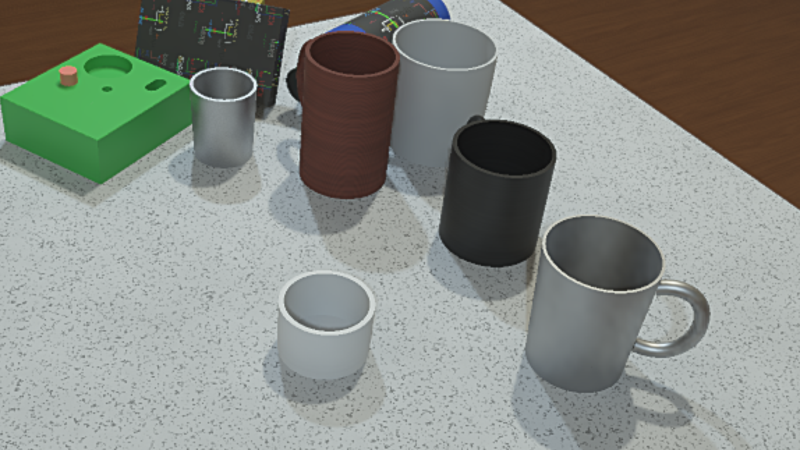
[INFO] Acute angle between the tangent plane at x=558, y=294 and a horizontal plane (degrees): 87 deg
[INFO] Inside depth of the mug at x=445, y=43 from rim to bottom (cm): 8.4 cm
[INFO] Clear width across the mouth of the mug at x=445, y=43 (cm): 7.8 cm
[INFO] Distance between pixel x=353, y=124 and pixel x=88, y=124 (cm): 19.2 cm
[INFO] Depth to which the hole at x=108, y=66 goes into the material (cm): 1.0 cm
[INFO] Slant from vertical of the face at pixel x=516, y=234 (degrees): 0 deg
